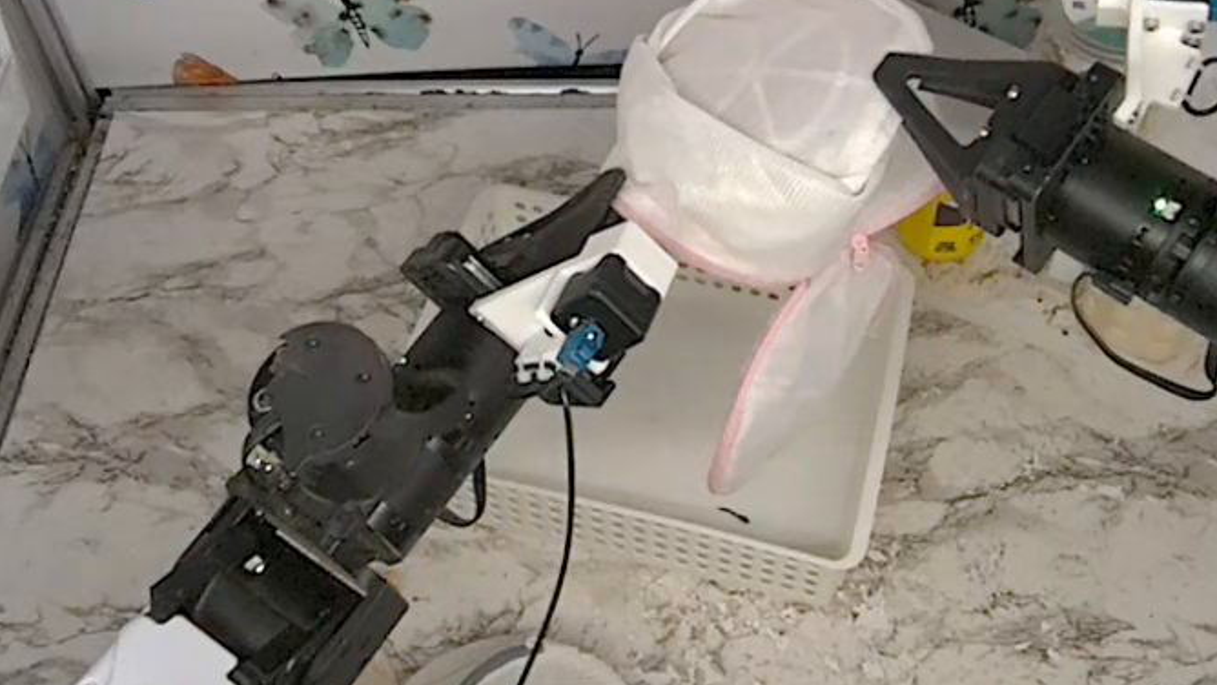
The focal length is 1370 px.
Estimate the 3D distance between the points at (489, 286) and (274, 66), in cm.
74.8
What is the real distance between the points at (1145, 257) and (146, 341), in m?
0.801
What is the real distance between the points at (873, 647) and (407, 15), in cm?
67.6
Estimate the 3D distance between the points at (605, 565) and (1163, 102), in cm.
52.7
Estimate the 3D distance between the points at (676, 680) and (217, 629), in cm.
43.1
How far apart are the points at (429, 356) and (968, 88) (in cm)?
26.3
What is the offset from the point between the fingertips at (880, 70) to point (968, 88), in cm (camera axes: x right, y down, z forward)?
3.6, 1.0, -1.5
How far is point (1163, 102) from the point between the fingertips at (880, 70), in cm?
12.0
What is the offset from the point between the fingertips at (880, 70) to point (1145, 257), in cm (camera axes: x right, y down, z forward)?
9.3, 8.2, -7.2
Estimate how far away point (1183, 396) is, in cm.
56.9
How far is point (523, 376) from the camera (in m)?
0.611
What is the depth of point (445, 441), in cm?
59.9
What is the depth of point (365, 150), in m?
1.201
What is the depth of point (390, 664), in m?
0.906
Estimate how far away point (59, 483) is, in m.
0.994
